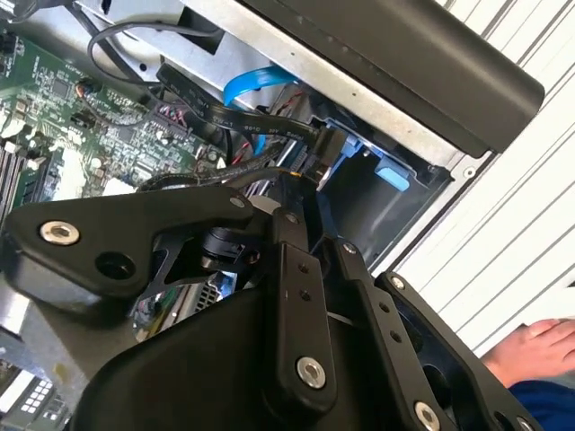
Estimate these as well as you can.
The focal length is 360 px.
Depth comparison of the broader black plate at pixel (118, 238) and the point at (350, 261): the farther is the point at (350, 261).
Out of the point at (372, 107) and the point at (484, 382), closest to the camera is the point at (484, 382).
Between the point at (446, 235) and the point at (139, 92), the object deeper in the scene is the point at (446, 235).
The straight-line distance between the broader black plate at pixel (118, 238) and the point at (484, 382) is 9 cm.
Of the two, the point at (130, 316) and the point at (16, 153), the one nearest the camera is the point at (130, 316).
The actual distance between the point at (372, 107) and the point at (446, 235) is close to 26 cm.
